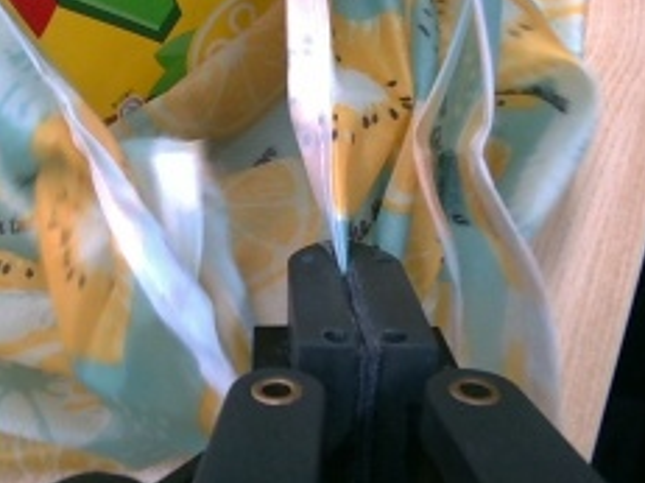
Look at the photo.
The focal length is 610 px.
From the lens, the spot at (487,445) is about 0.062 metres away.
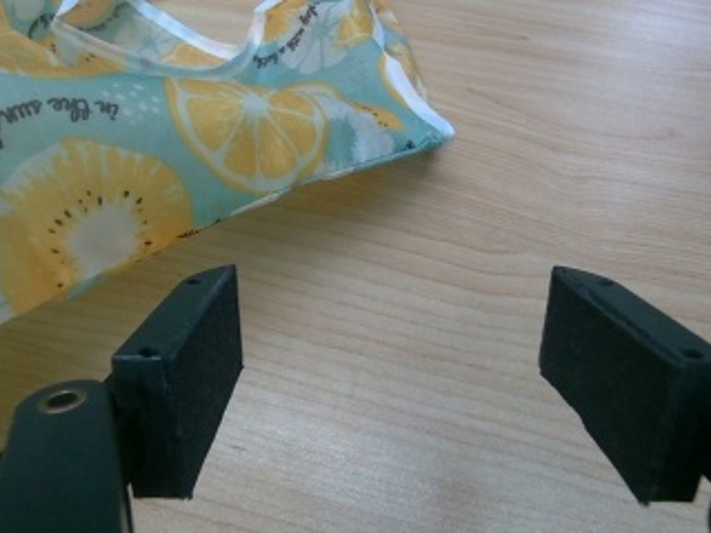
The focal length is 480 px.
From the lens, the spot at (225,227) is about 0.186 metres away.
